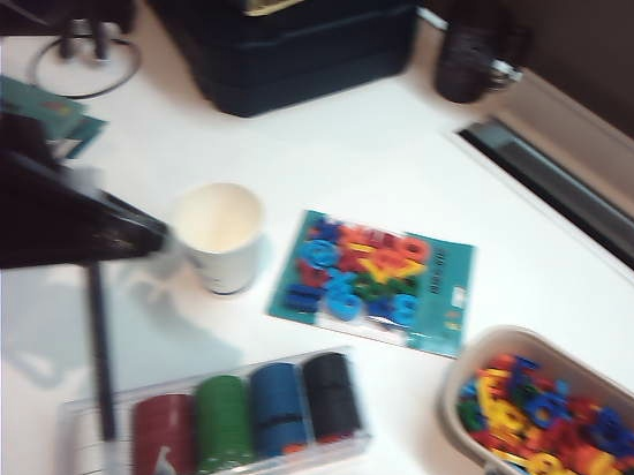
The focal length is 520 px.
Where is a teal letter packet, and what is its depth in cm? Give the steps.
Position in the image: (369, 278)
Edges: (287, 262), (467, 302)
Apparent size = √((467 − 287)² + (302 − 262)²) = 184 px
Actual size ≈ 17.4 cm
Depth = focal length × actual size / apparent size = 520 × 17.4 / 184 = 49.2 cm
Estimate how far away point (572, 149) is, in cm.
62.4
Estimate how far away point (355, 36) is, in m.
0.60
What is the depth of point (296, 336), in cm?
45.7
